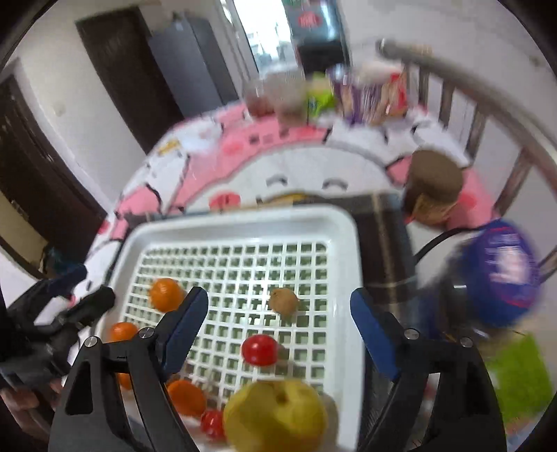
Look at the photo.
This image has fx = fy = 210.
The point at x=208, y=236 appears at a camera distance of 255 mm.
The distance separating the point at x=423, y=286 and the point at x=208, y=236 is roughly 253 mm.
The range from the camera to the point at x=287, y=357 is 162 mm.
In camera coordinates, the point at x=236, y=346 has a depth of 178 mm.
